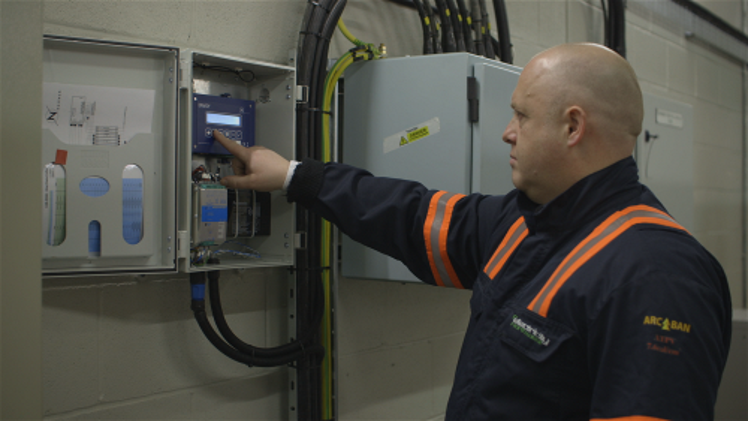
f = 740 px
Looking at the picture, what's the actual width of the jacket collar at (584, 198)? Measure in metres. Answer in JSON.
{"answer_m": 0.07}
